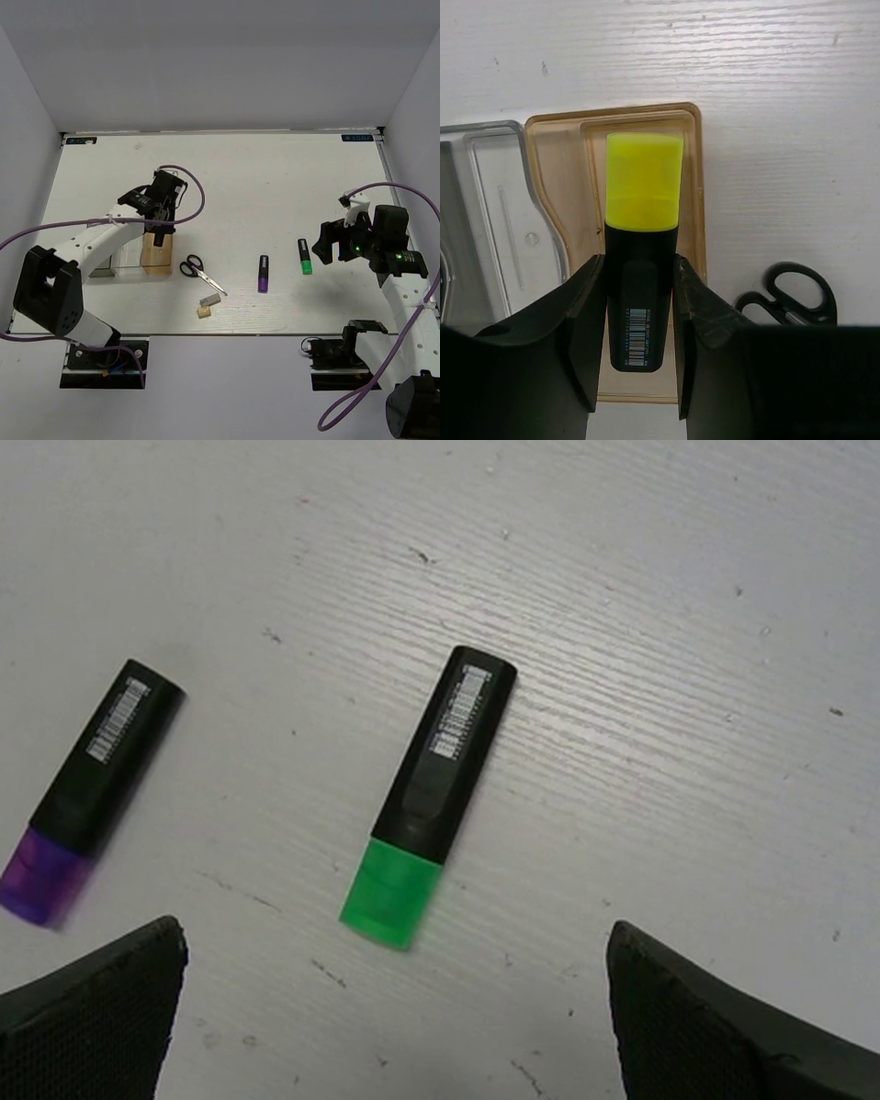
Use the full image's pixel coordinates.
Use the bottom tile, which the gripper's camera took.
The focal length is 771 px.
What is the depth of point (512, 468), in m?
0.270
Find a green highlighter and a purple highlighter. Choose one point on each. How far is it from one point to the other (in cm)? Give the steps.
Green highlighter: pixel (430, 797), depth: about 26.0 cm
Purple highlighter: pixel (89, 793), depth: about 28.0 cm
Difference in the image plane: about 12.5 cm
Depth difference = 28.0 - 26.0 = 2.0 cm
Distance = sqrt(difference in the image plane^2 + depth difference^2) = sqrt(12.5^2 + 2.0^2) = 12.7 cm
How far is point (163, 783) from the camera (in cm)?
29.1
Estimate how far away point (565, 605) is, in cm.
26.7
